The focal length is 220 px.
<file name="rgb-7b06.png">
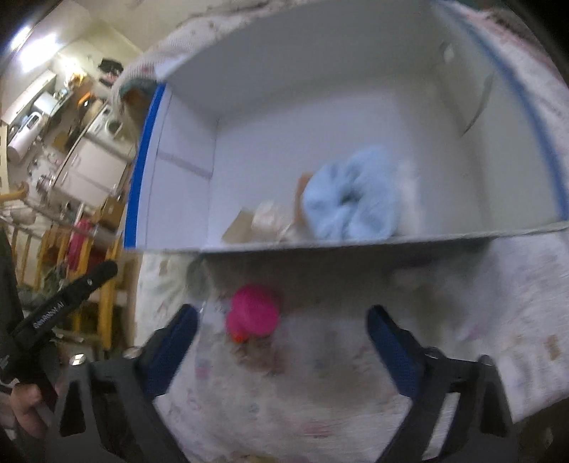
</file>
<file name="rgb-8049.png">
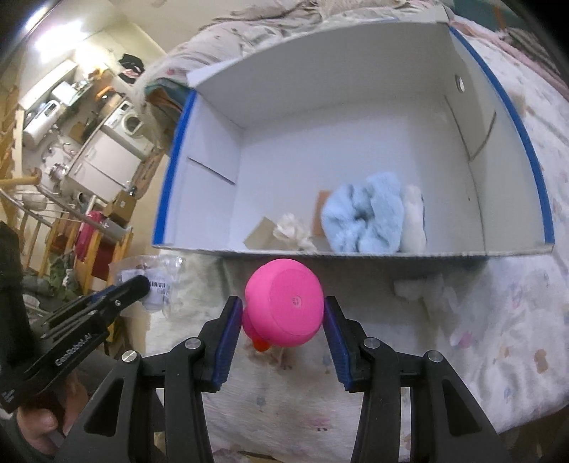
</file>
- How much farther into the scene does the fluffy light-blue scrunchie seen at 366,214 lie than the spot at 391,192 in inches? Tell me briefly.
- Something like 1.1 in.
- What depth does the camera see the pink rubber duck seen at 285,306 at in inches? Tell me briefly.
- Approximately 4.0 in.
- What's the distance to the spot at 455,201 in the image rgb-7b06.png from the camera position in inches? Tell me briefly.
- Its depth is about 6.0 in.
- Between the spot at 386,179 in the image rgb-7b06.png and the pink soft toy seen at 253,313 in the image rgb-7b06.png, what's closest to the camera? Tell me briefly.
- Going with the spot at 386,179 in the image rgb-7b06.png.
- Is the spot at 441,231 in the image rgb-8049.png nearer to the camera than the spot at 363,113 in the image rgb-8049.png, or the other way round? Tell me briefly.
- It looks like the spot at 441,231 in the image rgb-8049.png is nearer.
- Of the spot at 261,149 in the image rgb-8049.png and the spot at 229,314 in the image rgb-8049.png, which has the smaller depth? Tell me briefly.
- The spot at 229,314 in the image rgb-8049.png sits closer.
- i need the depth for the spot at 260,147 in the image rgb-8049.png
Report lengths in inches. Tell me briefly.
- It's 12.0 in away.
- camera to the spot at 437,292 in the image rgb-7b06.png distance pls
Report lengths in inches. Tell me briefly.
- I'd say 5.6 in.
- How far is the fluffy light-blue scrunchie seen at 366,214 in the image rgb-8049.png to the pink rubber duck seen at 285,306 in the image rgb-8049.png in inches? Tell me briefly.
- Somewhere around 5.3 in.
